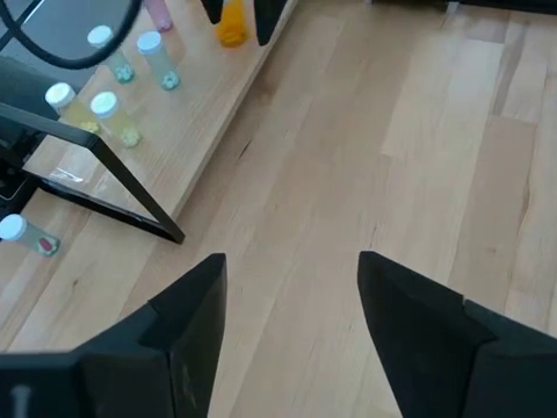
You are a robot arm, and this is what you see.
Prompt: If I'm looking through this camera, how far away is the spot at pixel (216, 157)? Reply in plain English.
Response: The image puts the spot at pixel (216, 157) at a depth of 0.44 m.

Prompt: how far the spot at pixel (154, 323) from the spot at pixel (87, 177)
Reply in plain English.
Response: A string stretched from the spot at pixel (154, 323) to the spot at pixel (87, 177) would measure 0.38 m.

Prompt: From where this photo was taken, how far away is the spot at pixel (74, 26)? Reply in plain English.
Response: The spot at pixel (74, 26) lies at roughly 1.86 m from the camera.

